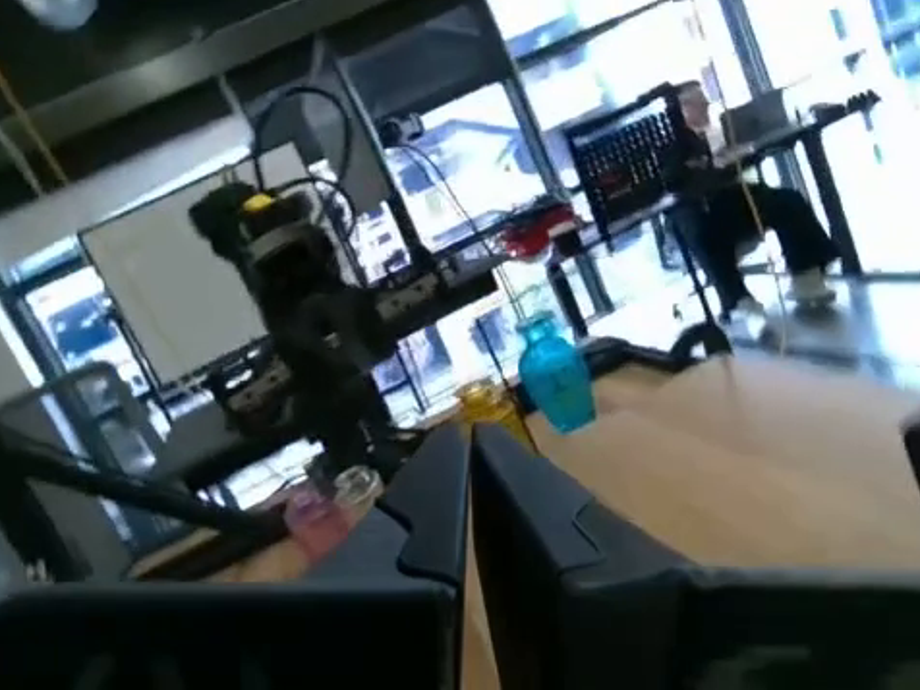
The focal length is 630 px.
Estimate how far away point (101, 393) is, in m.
3.089
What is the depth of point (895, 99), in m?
3.919
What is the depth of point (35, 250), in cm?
317.1
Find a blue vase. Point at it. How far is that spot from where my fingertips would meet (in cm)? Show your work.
Where the fingertips would meet: at (468, 449), depth ≈ 10.9 cm
Blue vase: at (555, 379), depth ≈ 66.3 cm
Forward = object depth - fingertip depth = 66.3 - 10.9 = 55.4 cm
Right of the fingertips ≈ 14.5 cm
Down from the fingertips ≈ 2.1 cm
Straight-line distance = sqrt(forward^2 + right^2 + down^2) = sqrt(55.4^2 + 14.5^2 + 2.1^2) = 57.3 cm
